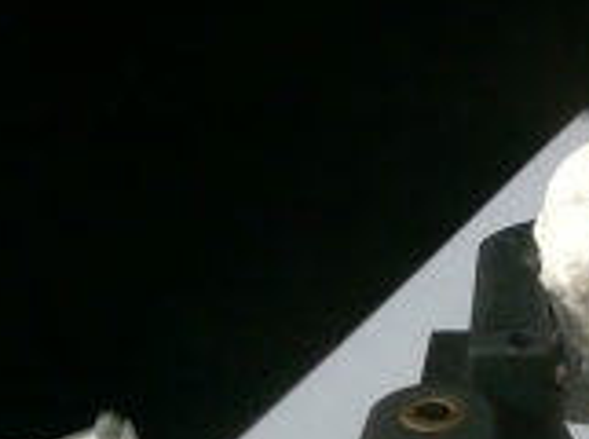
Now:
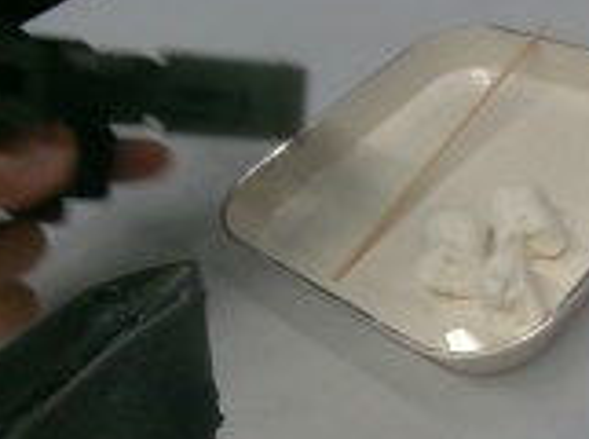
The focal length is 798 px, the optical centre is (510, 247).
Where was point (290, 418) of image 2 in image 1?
out of view
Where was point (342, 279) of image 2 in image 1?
out of view
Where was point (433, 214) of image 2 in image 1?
out of view
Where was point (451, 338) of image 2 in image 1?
out of view
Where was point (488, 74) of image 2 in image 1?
out of view
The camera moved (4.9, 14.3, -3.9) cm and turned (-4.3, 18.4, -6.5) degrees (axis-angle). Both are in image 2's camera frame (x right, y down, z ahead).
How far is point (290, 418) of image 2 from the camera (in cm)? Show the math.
Match in image 1: out of view, so can't triangulate
Estimated depth ≈ 24.6 cm
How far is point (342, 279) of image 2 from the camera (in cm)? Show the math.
Match in image 1: out of view, so can't triangulate
Estimated depth ≈ 28.3 cm
